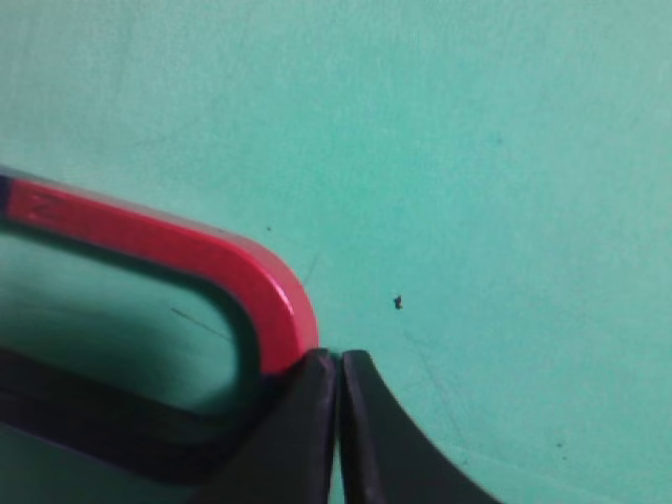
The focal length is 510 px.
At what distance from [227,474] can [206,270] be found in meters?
0.05

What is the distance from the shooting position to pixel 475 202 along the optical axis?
0.11 m

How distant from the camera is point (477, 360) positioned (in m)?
0.12

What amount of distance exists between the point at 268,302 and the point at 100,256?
4.5 centimetres

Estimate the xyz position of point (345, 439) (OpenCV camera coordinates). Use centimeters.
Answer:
(0.1, 3.7, 9.3)

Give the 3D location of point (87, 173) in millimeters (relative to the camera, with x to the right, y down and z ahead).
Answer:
(-60, -14, 123)

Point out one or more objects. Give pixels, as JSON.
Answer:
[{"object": "magnet", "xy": [158, 316]}]

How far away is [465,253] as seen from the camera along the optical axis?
113 millimetres

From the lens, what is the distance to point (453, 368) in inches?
4.54

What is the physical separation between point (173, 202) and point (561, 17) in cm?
9.3

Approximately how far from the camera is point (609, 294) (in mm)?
110

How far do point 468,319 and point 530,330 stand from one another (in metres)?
0.01

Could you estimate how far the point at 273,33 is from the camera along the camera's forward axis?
0.11m

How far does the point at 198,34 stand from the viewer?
0.384 ft

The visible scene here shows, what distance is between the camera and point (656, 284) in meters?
0.11
